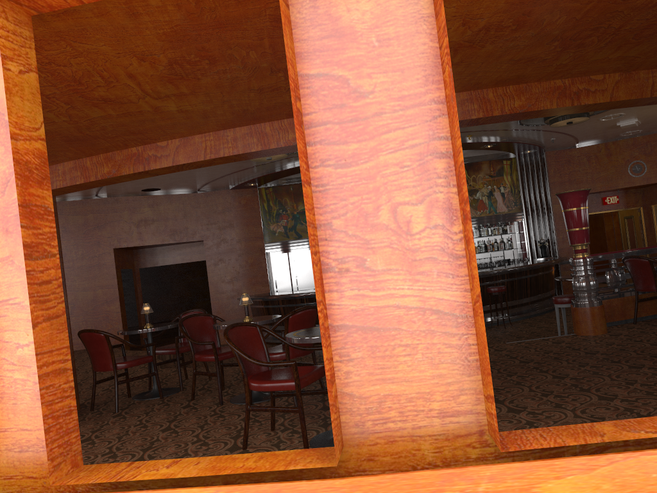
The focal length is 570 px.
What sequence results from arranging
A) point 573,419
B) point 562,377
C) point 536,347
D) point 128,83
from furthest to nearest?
point 536,347, point 562,377, point 573,419, point 128,83

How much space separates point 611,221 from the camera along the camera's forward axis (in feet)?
52.7

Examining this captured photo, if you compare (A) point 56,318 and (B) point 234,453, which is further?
(B) point 234,453

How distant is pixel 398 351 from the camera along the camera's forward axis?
5.41 ft

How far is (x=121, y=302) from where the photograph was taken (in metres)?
12.3

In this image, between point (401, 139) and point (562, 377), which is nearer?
point (401, 139)

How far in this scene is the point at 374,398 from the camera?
5.43 ft

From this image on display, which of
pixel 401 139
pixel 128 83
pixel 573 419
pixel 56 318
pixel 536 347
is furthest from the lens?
pixel 536 347

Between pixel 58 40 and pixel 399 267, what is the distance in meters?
1.86

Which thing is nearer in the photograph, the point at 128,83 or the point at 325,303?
the point at 325,303

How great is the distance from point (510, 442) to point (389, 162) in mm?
839

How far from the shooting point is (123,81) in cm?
304

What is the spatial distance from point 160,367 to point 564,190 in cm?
1011

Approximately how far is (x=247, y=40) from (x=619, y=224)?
14619 mm

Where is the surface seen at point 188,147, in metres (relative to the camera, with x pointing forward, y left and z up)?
(4.37, 1.08, 0.82)

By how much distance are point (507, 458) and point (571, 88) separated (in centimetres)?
325

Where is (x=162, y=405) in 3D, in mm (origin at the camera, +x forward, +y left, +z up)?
(5457, 1597, -1447)

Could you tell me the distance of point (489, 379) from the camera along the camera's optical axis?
4.93 feet

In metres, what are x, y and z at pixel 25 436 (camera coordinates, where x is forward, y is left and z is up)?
(1.83, 0.98, -0.59)

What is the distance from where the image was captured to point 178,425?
460 centimetres

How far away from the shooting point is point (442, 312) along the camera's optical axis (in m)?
1.64

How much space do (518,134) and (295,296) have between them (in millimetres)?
5399

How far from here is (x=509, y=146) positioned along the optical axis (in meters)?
12.0
